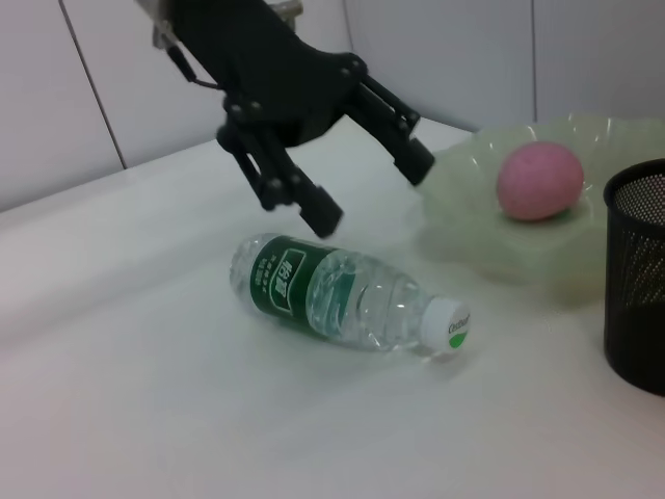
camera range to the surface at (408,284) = 15.6 in.
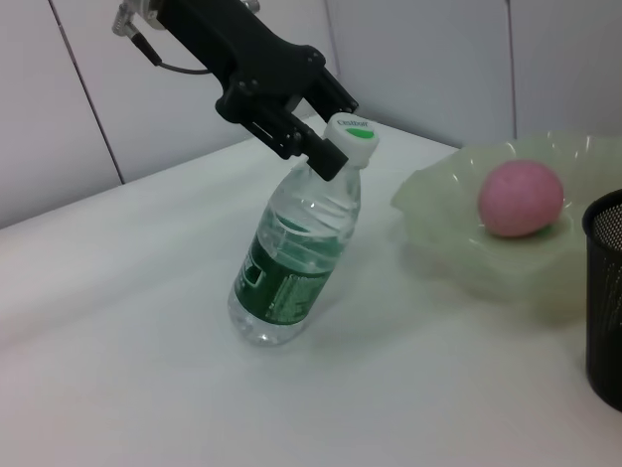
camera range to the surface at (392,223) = 23.0 in.
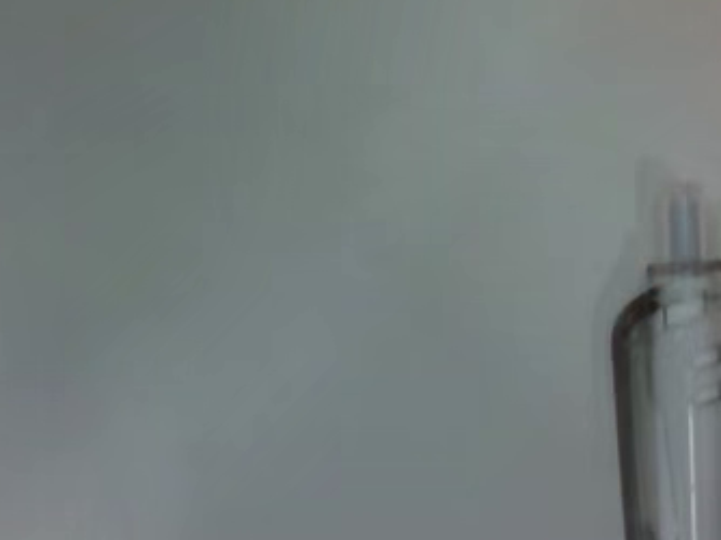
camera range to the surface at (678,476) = 7.2 in.
